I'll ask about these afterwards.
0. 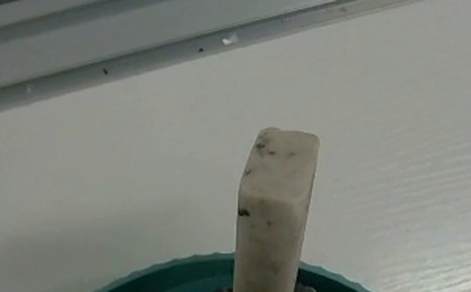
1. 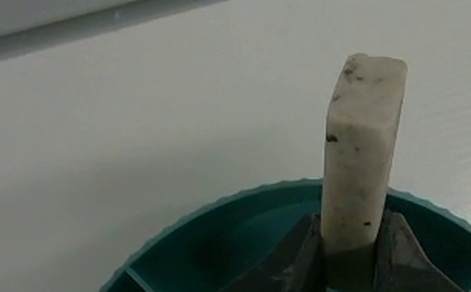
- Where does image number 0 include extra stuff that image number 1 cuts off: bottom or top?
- Top
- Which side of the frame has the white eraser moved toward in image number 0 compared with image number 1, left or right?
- Left
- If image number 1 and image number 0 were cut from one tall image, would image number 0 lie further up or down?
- Up
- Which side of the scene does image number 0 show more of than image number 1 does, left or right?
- Right
